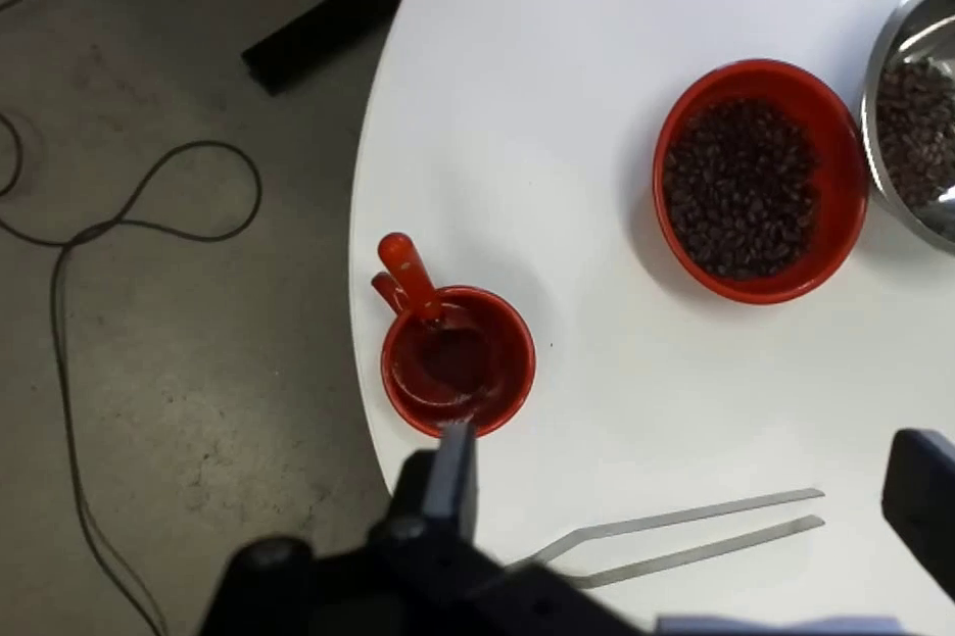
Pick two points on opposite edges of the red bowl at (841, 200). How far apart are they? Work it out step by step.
Real size ~ 15.8 cm
Edge pixels: (721, 67), (797, 297)
Apparent size = sqrt((797 - 721)**2 + (297 - 67)**2) = 242 px
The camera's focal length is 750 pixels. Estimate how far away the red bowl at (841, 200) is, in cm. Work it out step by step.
Distance = focal length * real size / apparent size = 750 * 15.8 / 242 = 49.0 cm
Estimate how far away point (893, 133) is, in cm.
56.3
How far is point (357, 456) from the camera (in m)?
1.246
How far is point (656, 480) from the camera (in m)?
0.561
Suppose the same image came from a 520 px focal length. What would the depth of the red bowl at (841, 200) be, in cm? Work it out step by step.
Distance = focal length * real size / apparent size = 520 * 15.8 / 242 = 34.0 cm
